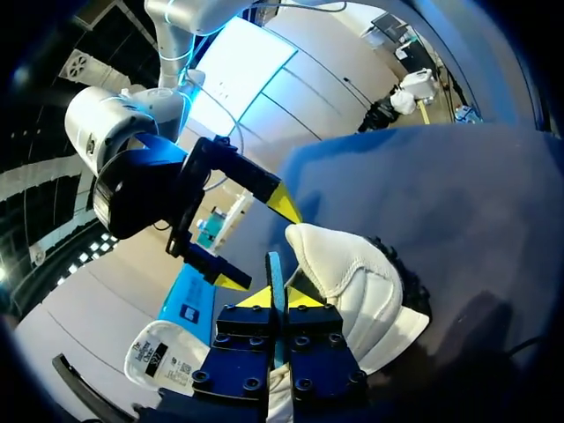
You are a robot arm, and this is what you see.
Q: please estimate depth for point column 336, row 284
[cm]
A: It's about 8 centimeters away.
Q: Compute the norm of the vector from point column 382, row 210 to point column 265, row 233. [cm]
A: Just about 36 centimeters.
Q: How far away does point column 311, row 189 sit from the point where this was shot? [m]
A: 0.44 meters, roughly.
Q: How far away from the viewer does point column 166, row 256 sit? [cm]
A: Its depth is about 231 centimeters.
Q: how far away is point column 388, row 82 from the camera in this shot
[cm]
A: Maybe 172 centimeters.
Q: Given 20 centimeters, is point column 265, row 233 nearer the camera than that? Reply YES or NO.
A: NO
